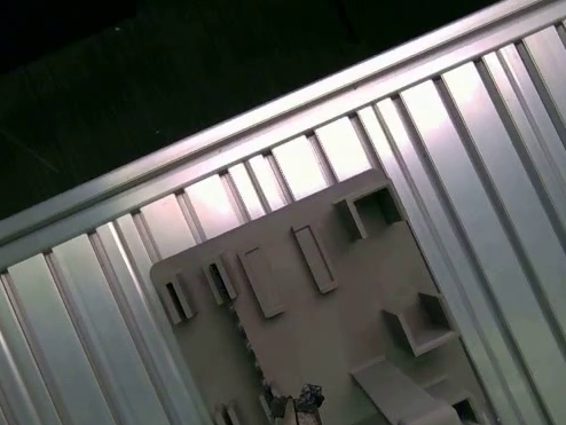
The photo places pixel (474, 245) at a depth of 38.3 centimetres.
Seen from the camera, pixel (280, 52) lies at a depth of 121.7 centimetres.
From the viewpoint of this photo, pixel (322, 117) is 38.5 centimetres away.
Along the camera's viewing axis, pixel (201, 377) is 35.5 centimetres out.
Pixel (218, 275) sits 34.2 centimetres from the camera.
